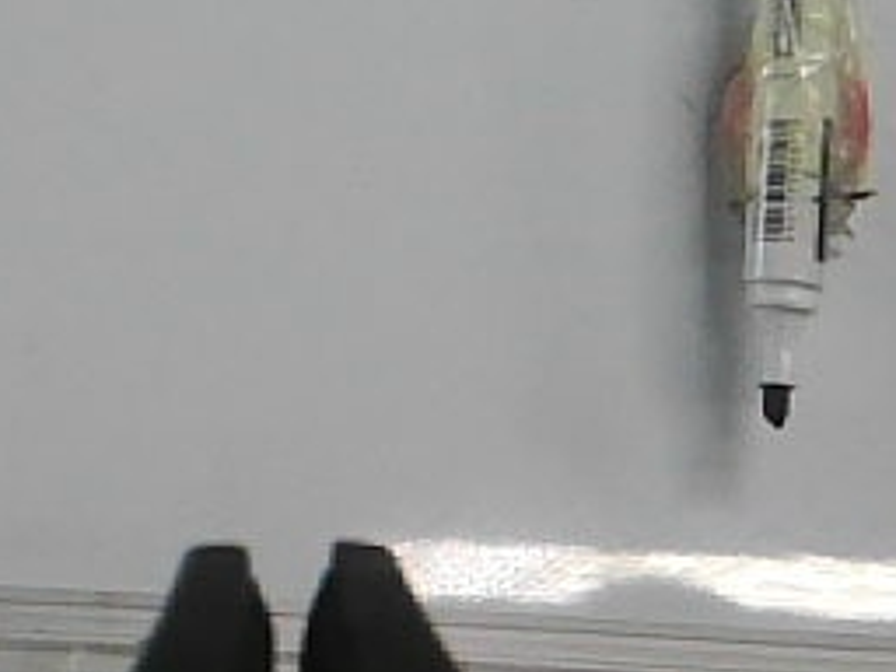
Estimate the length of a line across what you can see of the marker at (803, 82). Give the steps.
True size ≈ 2.5 cm
Opposite edges: (740, 82), (862, 82)
Size in pixels = 862 - 740 = 122 px
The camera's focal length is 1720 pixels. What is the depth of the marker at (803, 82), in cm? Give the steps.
Distance from the camera = focal length * true size / size in pixels = 1720 * 2.5 / 122 = 35.2 cm
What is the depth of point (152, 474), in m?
0.326
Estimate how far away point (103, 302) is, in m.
0.334
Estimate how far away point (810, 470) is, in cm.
33.2
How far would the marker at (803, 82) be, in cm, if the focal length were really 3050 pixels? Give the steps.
Distance from the camera = focal length * true size / size in pixels = 3050 * 2.5 / 122 = 62.5 cm
